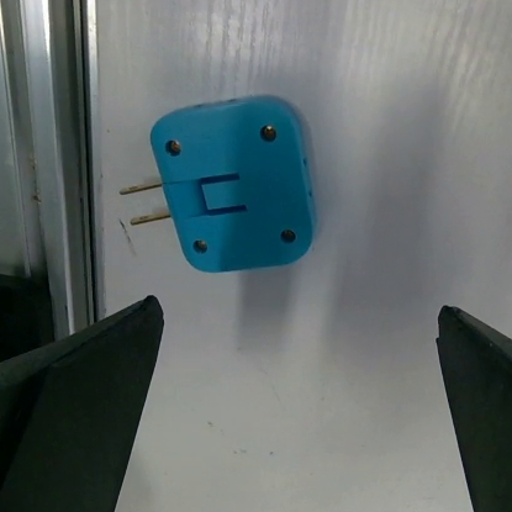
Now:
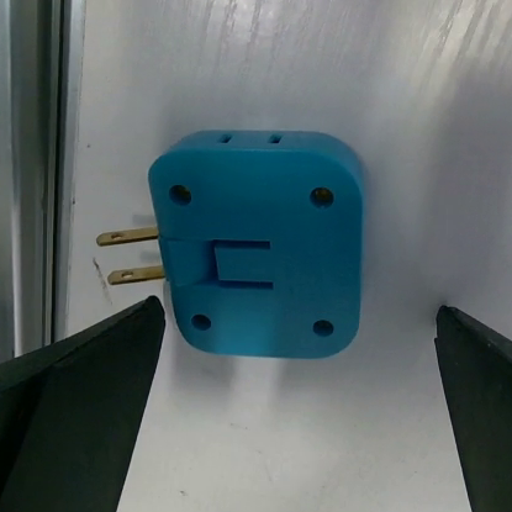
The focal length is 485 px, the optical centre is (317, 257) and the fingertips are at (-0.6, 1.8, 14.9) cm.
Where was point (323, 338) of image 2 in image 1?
[289, 245]
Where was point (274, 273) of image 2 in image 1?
[245, 197]
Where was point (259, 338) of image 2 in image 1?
[243, 253]
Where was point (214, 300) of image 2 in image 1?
[206, 226]
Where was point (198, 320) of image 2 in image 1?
[197, 245]
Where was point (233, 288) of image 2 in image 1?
[219, 214]
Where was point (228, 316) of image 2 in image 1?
[218, 238]
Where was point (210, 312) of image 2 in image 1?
[205, 237]
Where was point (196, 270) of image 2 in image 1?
[191, 205]
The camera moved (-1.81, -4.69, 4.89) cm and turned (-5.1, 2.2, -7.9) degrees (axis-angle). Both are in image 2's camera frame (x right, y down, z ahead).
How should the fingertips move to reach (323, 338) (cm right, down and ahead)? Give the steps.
In image 1: (289, 245)
Lens distortion: small
With the camera's turn undone = (289, 245) rotated by (5.1, -2.2, 7.9) degrees = (275, 197)
Shift in y = 197 − 338 = -141 px
Pixels from centre = 197 − 257 = -60 px
Depth = (focal length × move down − pixels from centre × move ahead) / shift = (485 × (-4.69) − (-60) × 4.89) / (-141) = (-2274.65 − (-293.4)) / (-141) = -1981.25 / (-141) = 14.1 cm
Right of the camera = (x − centre x) × depth / focal length = (323 − 317) × 14.1 / 485 = 0.2 cm
Down from the camera = (y − centre y) × depth / focal length = (338 − 257) × 14.1 / 485 = 2.4 cm
Offset = (right, down, depth) − fingertips = (0.2, 2.4, 14.1) − (-0.6, 1.8, 14.9) = (0.8, 0.6, -0.8) cm
Between the fingers? yes
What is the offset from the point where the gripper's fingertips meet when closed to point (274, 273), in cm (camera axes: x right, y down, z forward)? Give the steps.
In image 1: (245, 197)
Lens distortion: small
With the camera's turn undone = (245, 197) rotated by (5.1, -2.2, 7.9) degrees = (237, 141)
Shift in y = 141 − 273 = -132 px
Pixels from centre = 141 − 257 = -116 px
Depth = (focal length × move down − pixels from centre × move ahead) / shift = (485 × (-4.69) − (-116) × 4.89) / (-132) = (-2274.65 − (-567.24)) / (-132) = -1707.41 / (-132) = 12.9 cm
Right of the camera = (x − centre x) × depth / focal length = (274 − 317) × 12.9 / 485 = -1.1 cm
Down from the camera = (y − centre y) × depth / focal length = (273 − 257) × 12.9 / 485 = 0.4 cm
Offset = (right, down, depth) − fingertips = (-1.1, 0.4, 12.9) − (-0.6, 1.8, 14.9) = (-0.5, -1.4, -2.0) cm
Between the fingers? no
